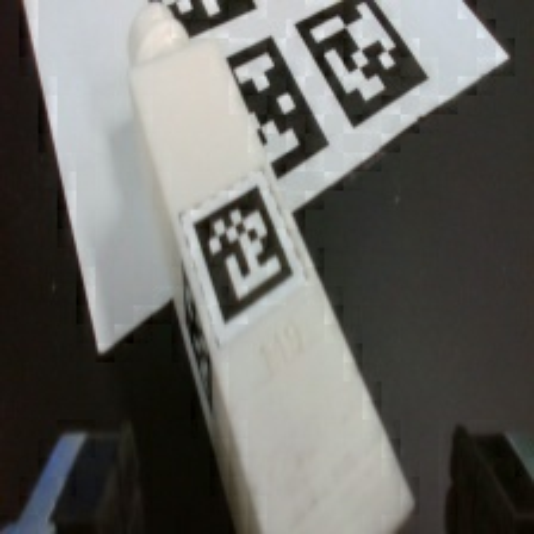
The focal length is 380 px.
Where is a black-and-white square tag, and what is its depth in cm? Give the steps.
Location: (244, 253)
Edges: (197, 273), (290, 237)
Apparent size = √((290 - 197)² + (273 - 237)²) = 100 px
Actual size ≈ 2.5 cm
Distance from the camera = focal length × actual size / apparent size = 380 × 2.5 / 100 = 9.5 cm
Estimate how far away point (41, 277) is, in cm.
12.5
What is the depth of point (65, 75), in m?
0.161
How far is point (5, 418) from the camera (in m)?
0.108
